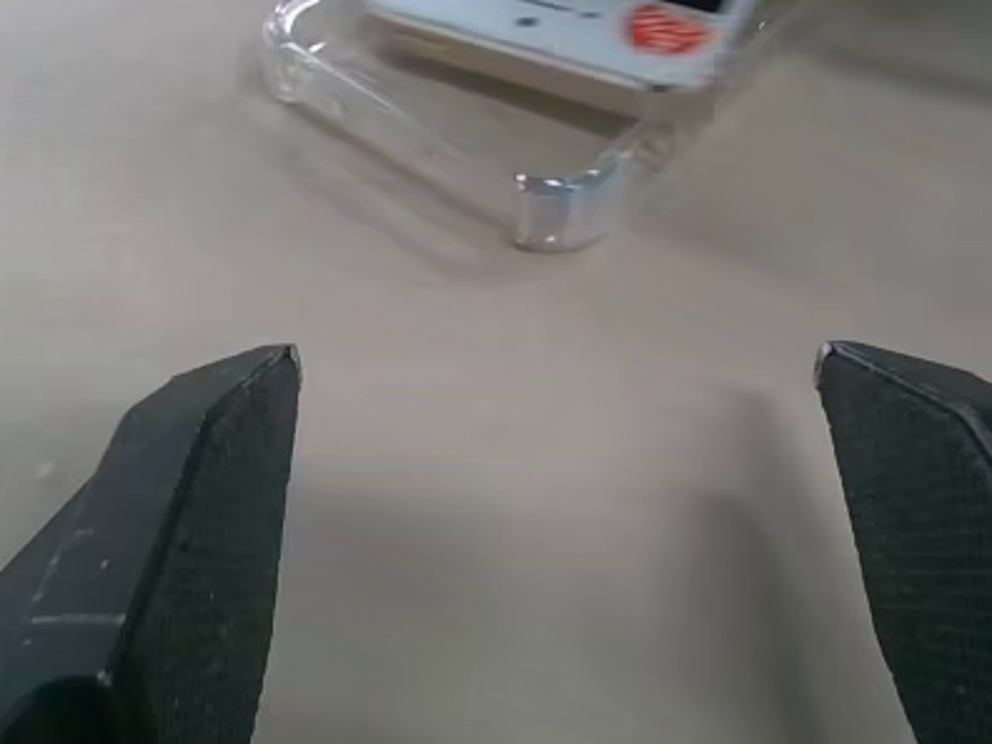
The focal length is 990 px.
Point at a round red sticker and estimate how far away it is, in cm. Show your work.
Pixel: (660, 31)
Edge pixels: (630, 22), (706, 41)
Size in pixels = √((706 − 630)² + (41 − 22)²) = 78 px
Physical size ≈ 1.1 cm
Distance = focal length × physical size / size in pixels = 990 × 1.1 / 78 = 14.0 cm
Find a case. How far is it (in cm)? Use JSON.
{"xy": [549, 169], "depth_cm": 13.8}
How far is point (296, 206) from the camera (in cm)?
13.5
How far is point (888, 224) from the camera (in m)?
0.131
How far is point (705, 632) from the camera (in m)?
0.097
